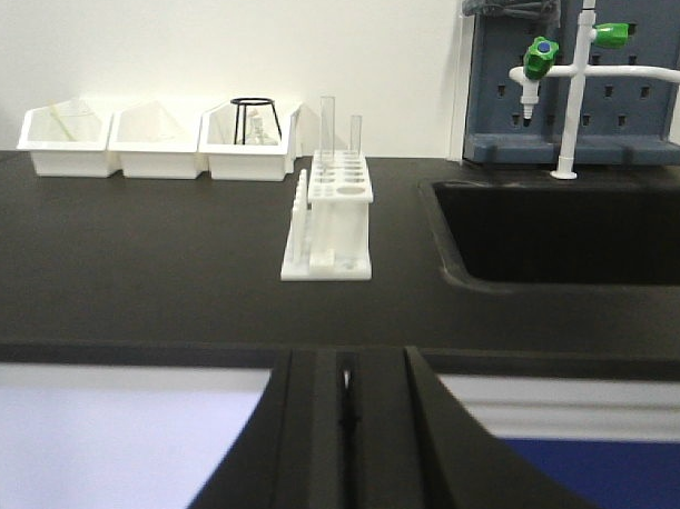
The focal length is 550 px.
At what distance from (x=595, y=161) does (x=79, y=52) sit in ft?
3.403

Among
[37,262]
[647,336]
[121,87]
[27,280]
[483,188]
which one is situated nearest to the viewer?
[647,336]

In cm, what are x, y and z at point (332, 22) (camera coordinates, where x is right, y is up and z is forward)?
(-1.5, 45.4, 107.1)

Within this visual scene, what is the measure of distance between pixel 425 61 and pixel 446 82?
0.060m

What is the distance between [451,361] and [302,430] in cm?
39.8

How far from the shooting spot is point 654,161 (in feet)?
3.375

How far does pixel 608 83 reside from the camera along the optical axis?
1.062 meters

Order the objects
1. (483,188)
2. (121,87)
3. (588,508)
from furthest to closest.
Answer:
(121,87) → (483,188) → (588,508)

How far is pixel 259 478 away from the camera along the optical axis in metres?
0.081

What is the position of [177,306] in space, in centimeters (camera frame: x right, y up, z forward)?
(-15.9, -5.1, 54.6)

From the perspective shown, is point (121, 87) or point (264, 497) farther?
point (121, 87)

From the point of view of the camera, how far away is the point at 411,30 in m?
1.069

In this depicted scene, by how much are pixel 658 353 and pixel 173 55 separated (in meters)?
1.007

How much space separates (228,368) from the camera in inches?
19.14

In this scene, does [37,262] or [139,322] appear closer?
[139,322]

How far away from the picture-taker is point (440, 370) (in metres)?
0.477

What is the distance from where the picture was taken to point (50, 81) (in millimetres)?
1147

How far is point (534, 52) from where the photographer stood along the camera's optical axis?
758mm

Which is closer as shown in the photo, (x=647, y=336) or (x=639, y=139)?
(x=647, y=336)

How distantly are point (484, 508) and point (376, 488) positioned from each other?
1.9 centimetres

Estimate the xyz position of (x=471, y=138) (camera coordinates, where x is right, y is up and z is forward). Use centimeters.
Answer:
(26.0, 23.1, 108.7)

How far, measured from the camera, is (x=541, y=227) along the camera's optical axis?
969mm

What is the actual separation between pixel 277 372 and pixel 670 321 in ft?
1.724
